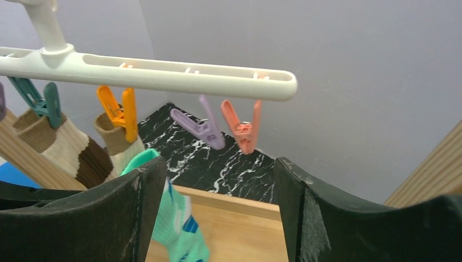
1. Approaching the teal clip at pixel 45,106 to sweep it over to the orange clip at pixel 122,117: come at it from the left or right, in camera terms?
left
2. To find the orange clip at pixel 122,117 in the image after spotting the teal clip at pixel 45,106, should I look right or left?
right
3. Working up from the photo's lower edge, would the teal clip at pixel 45,106 be met later than the beige sock at pixel 71,150?
yes
